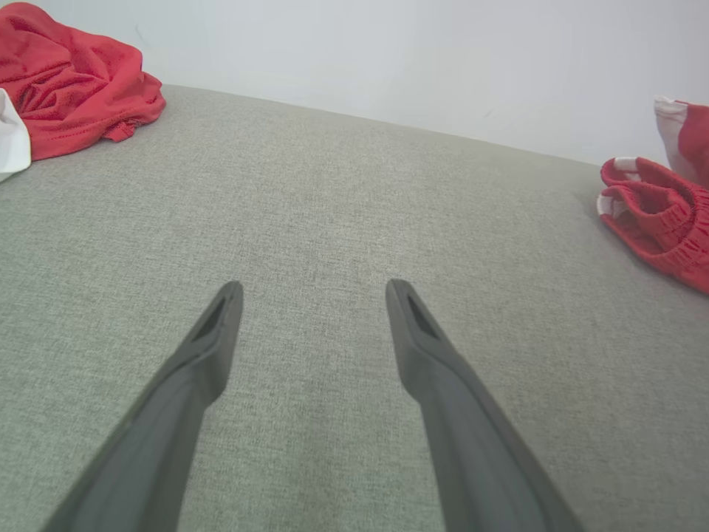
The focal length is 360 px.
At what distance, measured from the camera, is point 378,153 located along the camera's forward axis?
34.6 cm

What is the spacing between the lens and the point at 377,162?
0.328m

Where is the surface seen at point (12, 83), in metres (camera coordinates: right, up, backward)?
(-0.262, 0.142, -0.238)

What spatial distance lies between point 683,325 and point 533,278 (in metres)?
0.105

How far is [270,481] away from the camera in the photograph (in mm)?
139

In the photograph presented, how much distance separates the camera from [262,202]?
24.6 centimetres

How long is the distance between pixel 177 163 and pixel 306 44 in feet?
1.310

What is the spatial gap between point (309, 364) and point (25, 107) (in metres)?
0.303

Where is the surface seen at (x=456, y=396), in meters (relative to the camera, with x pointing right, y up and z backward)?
(0.020, -0.026, -0.072)

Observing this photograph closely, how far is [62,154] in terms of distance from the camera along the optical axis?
0.249 meters

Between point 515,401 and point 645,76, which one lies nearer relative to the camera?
point 515,401

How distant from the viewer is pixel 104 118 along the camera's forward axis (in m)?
0.267

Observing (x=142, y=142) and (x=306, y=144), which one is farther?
(x=306, y=144)

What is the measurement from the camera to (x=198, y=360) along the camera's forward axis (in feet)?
0.242

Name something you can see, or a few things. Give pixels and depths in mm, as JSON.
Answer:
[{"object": "garment", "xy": [679, 228], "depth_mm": 255}]

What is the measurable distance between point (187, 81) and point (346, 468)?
0.644m

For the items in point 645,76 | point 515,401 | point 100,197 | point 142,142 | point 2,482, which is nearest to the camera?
point 2,482

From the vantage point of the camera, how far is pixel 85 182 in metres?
0.228
